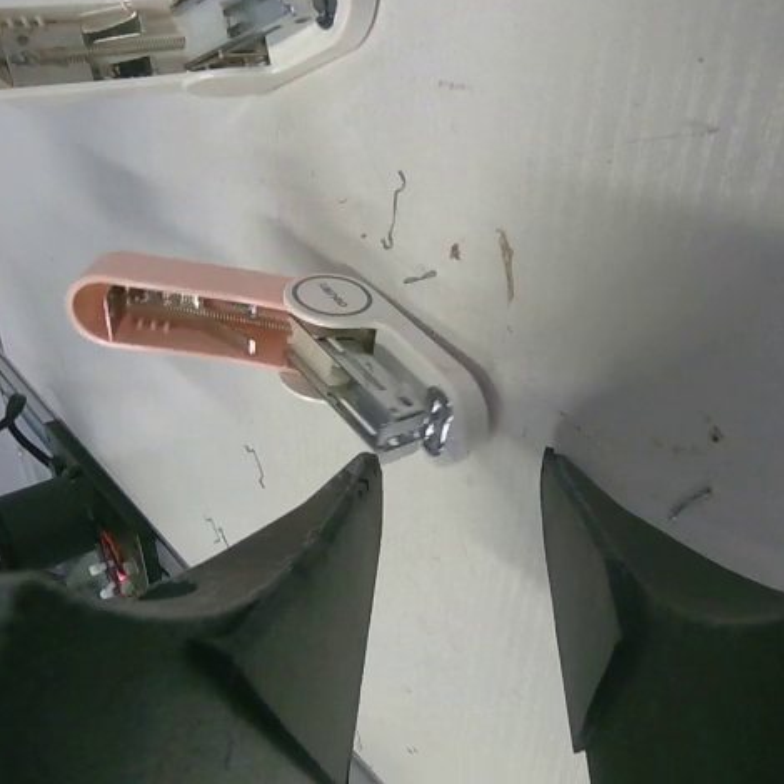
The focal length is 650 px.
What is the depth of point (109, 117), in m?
0.280
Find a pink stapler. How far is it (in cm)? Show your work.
Location: (339, 342)
Edge pixels: (99, 258), (487, 416)
Span in the image = √((487 − 99)² + (416 − 258)²) = 419 px
True span ≈ 10.9 cm
Distance from the camera = focal length × true span / span in the image = 650 × 10.9 / 419 = 16.9 cm
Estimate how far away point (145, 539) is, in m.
0.425
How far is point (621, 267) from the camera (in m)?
0.125
